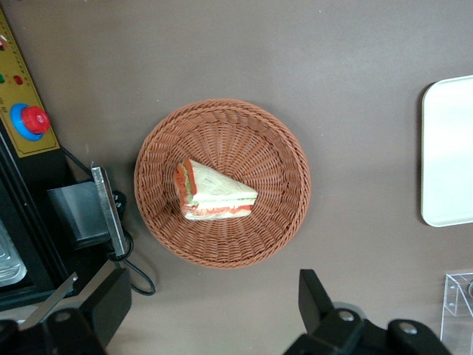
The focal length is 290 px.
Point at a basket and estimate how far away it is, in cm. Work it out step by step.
Location: (230, 136)
Opposite edges: (134, 183), (310, 183)
Size in pixels = 310 - 134 = 176 px
True size ~ 29.1 cm
Distance from the camera = focal length * true size / size in pixels = 290 * 29.1 / 176 = 47.9 cm
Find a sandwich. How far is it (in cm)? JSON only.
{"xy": [211, 196], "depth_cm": 41.7}
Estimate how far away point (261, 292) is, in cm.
59.6
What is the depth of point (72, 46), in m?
0.471
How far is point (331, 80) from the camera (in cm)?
48.1
